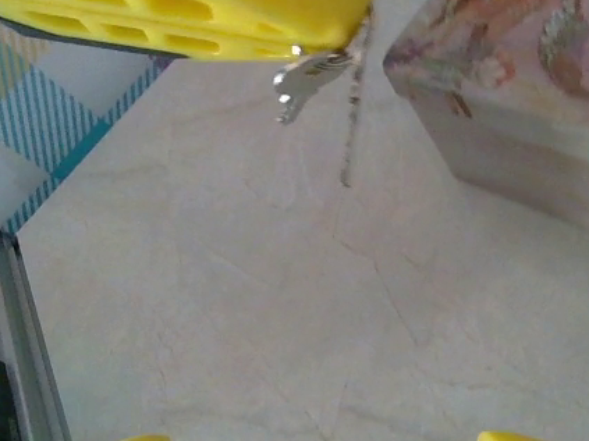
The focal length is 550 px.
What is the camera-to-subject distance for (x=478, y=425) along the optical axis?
9.12 inches

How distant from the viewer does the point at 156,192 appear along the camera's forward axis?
46.8cm

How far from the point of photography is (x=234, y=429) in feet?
0.99

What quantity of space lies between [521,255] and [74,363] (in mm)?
329

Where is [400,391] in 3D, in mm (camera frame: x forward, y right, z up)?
(259, 51, -83)

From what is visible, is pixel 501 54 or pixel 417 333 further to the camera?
pixel 417 333

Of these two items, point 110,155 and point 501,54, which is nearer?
point 501,54

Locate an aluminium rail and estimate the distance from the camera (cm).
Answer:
(14,338), 47.7 cm

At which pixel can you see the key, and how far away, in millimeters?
[311,73], 99 millimeters

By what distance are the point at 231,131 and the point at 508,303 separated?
273 mm

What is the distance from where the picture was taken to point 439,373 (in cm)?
25.3

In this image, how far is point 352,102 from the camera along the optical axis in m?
0.39

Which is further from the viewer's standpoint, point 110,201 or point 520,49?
point 110,201

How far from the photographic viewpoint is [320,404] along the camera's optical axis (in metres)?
0.28

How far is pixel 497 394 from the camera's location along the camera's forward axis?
0.23 metres

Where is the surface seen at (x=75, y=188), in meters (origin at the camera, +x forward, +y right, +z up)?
(0.551, -0.216, 0.031)

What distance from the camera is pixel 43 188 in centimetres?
64.0

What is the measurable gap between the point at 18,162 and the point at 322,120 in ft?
1.27

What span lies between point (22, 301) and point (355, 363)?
359mm
